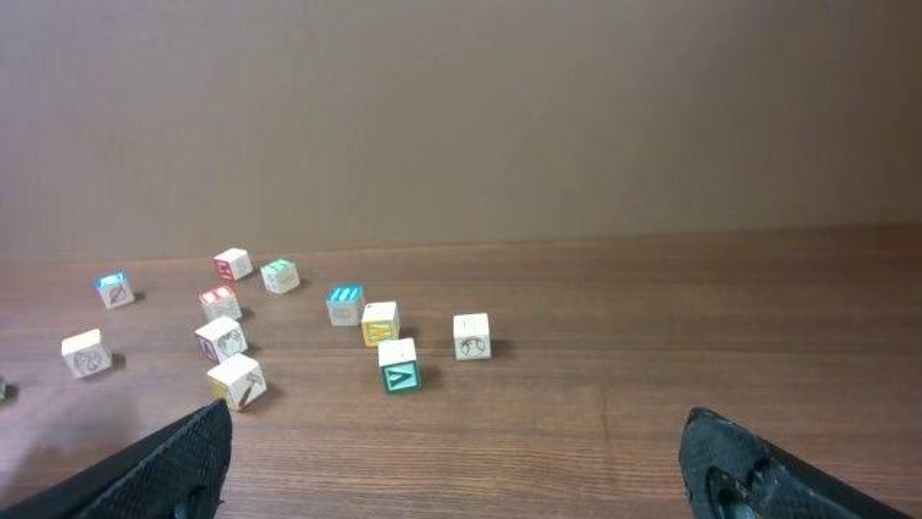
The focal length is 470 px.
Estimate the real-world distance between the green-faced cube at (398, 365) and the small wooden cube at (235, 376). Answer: 12.9 cm
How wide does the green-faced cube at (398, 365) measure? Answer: 2.8 cm
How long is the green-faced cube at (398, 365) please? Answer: 4.0 cm
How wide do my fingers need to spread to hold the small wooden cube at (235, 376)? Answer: 4.1 cm
